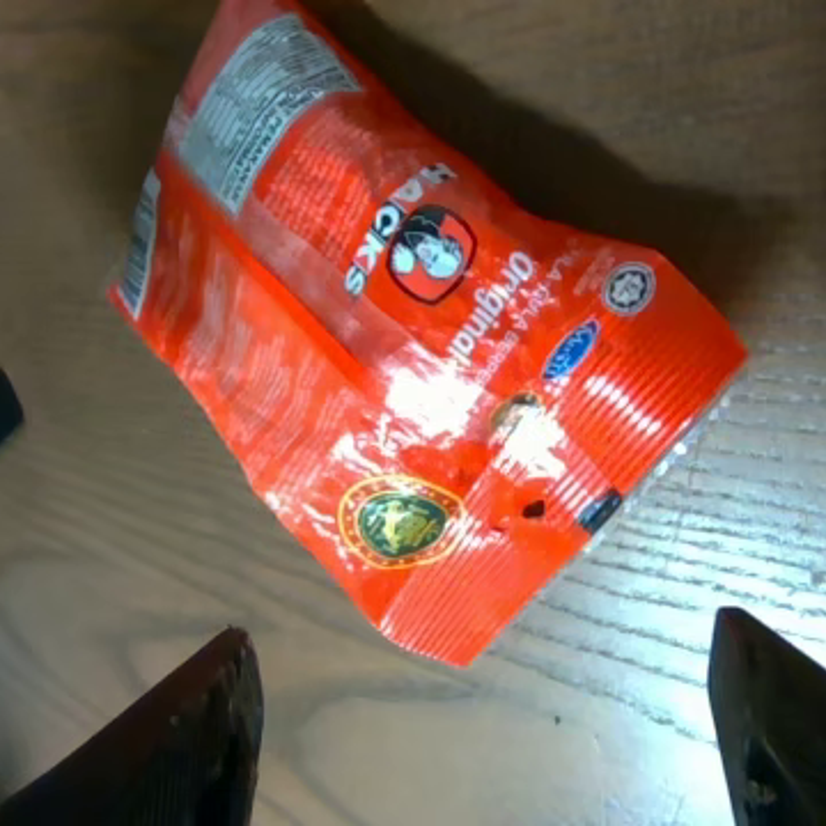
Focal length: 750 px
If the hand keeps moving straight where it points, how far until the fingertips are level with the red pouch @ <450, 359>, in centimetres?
Close to 5.8 cm.
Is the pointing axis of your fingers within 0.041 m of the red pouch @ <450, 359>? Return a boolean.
True
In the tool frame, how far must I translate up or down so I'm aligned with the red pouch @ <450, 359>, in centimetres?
Shift 2.2 cm up.
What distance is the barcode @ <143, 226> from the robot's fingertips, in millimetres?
Roughly 152 mm.
